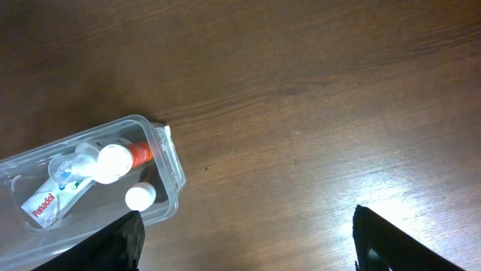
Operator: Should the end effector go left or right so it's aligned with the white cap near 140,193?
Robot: Left, judging by the image.
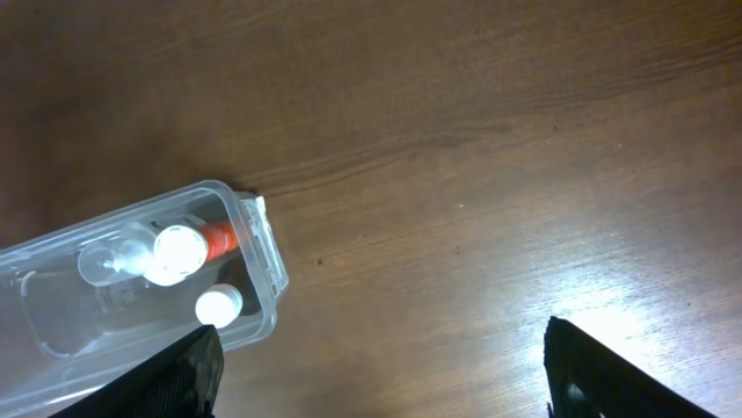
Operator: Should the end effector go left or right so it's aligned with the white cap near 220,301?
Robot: Left, judging by the image.
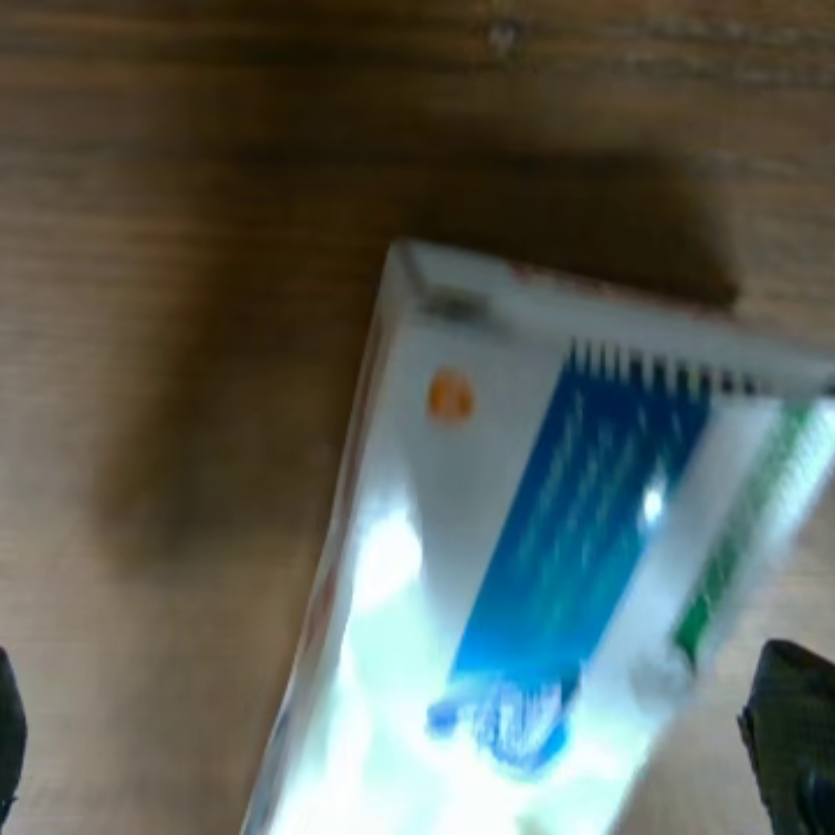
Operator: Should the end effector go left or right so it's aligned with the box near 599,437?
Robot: Right, judging by the image.
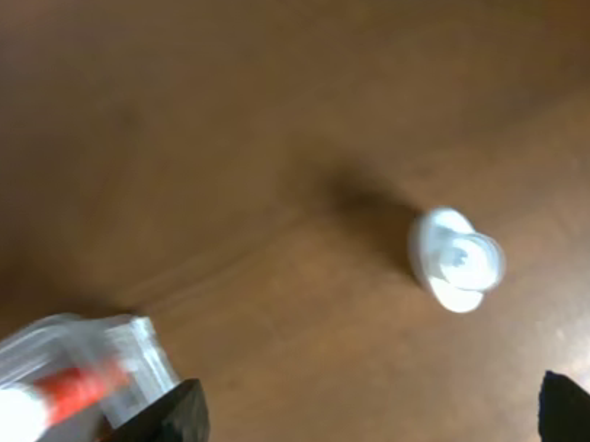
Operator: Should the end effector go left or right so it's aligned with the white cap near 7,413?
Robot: Left, judging by the image.
